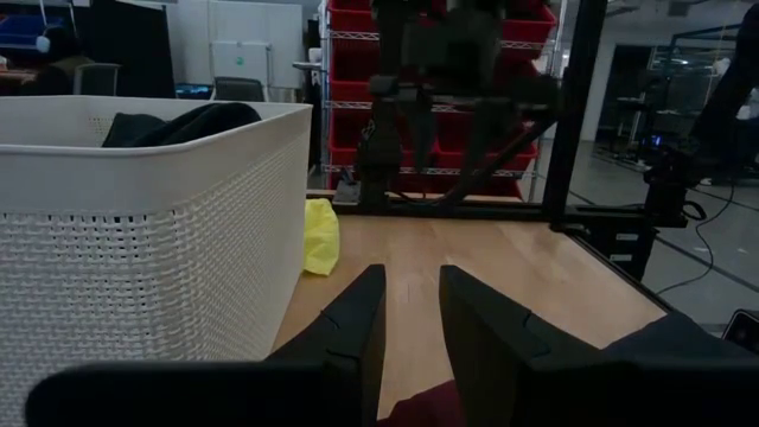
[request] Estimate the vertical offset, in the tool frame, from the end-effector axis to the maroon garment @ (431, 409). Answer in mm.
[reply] 189 down
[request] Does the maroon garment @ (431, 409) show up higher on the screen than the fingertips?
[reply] no
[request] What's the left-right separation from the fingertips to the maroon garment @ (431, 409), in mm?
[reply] 28 right
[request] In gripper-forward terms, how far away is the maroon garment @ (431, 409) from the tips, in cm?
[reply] 13.3
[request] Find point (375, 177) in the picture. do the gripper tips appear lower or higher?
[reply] lower
